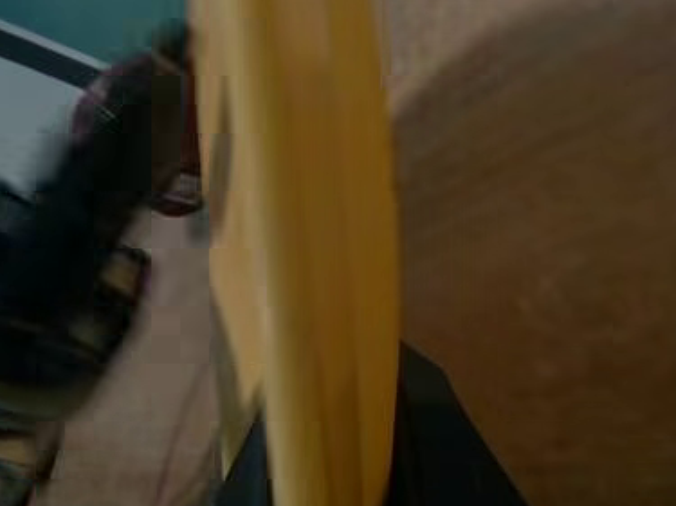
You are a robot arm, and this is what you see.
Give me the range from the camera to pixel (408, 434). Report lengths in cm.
The depth is 7.5 cm.

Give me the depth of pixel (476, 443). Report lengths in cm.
I'd say 7.7 cm.

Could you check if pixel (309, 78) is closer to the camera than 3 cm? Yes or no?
no

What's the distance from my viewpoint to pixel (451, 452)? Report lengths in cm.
Roughly 7.5 cm.

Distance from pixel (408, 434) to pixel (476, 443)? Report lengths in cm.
I get 0.8 cm.

